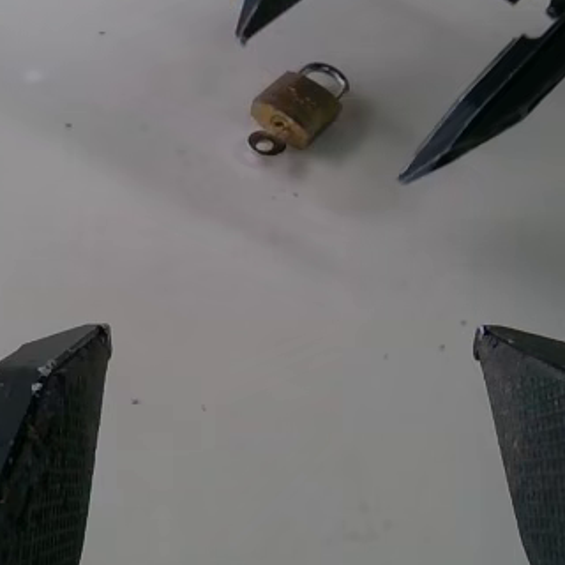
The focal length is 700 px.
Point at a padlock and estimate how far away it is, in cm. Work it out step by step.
Location: (301, 108)
Edge pixels: (270, 84), (320, 134)
Apparent size = √((320 - 270)² + (134 - 84)²) = 71 px
Actual size ≈ 2.4 cm
Distance = focal length · actual size / apparent size = 700 · 2.4 / 71 = 23.7 cm
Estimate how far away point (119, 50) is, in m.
0.26
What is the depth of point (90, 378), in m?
0.09
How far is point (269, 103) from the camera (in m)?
0.23
